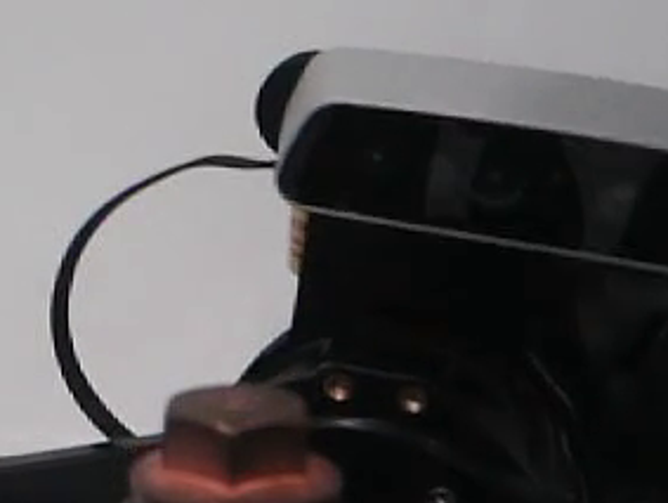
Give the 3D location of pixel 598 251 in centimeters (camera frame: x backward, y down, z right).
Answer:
(-19.3, 0.0, 4.2)

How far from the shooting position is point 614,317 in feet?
0.953

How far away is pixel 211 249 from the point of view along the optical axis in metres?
0.725

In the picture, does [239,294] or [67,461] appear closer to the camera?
[67,461]

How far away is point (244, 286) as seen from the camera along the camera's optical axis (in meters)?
0.729

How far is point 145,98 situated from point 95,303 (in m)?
0.135

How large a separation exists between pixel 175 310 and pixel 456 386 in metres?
0.542

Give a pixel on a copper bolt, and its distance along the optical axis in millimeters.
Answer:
(232, 473), 100 millimeters

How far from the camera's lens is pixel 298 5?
0.696 metres

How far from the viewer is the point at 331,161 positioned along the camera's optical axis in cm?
19.1

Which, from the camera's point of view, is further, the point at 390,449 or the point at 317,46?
the point at 317,46

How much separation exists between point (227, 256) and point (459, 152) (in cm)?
54.6

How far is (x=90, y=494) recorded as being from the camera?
186mm

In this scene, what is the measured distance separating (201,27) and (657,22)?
0.263 metres

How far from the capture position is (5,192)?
722 mm

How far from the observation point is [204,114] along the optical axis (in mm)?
710

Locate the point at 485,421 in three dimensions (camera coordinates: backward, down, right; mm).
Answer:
(-198, 29, 25)
